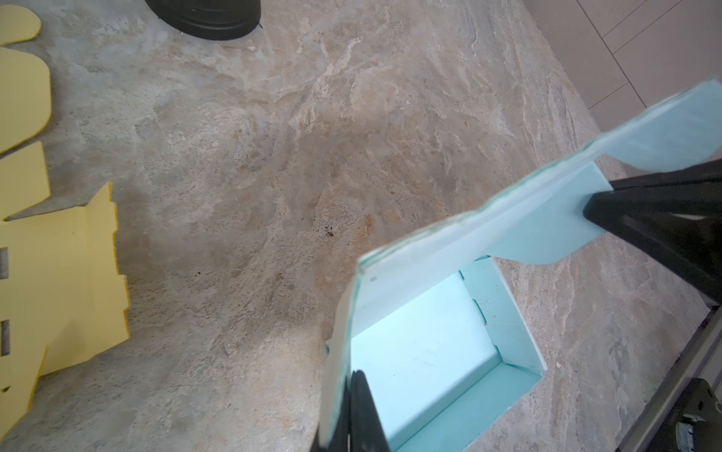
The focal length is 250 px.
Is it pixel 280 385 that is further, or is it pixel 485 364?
pixel 485 364

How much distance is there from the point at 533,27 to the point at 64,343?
2.665 feet

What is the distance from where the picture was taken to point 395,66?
34.7 cm

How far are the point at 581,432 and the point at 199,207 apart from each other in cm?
44.9

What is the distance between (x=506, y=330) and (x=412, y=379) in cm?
9.6

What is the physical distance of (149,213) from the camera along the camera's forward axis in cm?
20.1

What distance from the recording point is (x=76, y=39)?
221mm

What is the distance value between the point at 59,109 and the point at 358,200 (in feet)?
0.842

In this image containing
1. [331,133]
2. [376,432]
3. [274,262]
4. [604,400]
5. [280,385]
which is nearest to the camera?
[376,432]

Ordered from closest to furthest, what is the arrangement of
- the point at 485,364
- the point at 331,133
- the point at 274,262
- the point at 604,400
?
the point at 274,262
the point at 485,364
the point at 331,133
the point at 604,400

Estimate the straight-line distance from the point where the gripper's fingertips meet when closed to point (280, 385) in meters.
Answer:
0.127

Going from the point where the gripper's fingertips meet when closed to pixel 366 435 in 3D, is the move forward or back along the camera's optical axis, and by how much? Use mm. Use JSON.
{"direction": "back", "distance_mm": 31}

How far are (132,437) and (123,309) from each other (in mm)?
82

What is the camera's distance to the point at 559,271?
1.109 ft

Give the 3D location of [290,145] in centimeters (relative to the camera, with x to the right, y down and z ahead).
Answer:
(-6.1, -9.1, 25.9)

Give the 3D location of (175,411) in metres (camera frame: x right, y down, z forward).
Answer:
(-0.119, 0.109, 0.172)

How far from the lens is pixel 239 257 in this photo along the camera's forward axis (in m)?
0.213

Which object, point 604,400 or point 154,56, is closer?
point 154,56

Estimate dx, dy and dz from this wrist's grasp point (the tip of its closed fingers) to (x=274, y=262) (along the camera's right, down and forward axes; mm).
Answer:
(-64, -32, 127)

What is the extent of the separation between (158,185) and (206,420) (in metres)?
0.173

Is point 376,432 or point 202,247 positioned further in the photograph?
point 202,247

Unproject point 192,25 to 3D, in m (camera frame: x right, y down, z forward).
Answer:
(-0.155, -0.200, 0.250)

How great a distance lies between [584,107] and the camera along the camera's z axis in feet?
1.614

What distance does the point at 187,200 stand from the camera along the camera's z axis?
21.3cm

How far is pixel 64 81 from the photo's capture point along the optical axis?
20.8cm

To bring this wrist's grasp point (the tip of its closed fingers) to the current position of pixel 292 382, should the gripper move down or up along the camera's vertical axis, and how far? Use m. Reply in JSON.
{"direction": "down", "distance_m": 0.054}

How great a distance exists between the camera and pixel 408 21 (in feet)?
1.268
